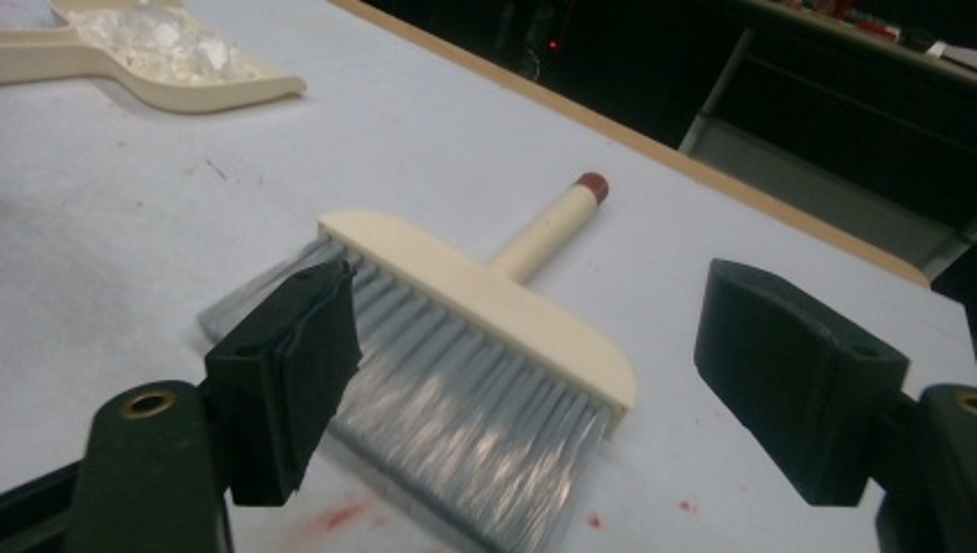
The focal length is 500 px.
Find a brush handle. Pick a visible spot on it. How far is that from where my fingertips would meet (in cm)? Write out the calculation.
Where the fingertips would meet: pixel (527, 305), depth ≈ 11.2 cm
Brush handle: pixel (547, 233), depth ≈ 27.2 cm
Forward = object depth - fingertip depth = 27.2 - 11.2 = 16.0 cm
Right of the fingertips ≈ 2.3 cm
Down from the fingertips ≈ -2.9 cm
Total distance = √(forward² + right² + down²) = √(16.0² + 2.3² + (-2.9)²) = 16.4 cm
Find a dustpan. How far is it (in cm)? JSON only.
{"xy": [72, 51], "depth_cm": 30.6}
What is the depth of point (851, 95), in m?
1.32
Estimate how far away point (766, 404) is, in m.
0.08
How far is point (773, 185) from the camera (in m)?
1.53
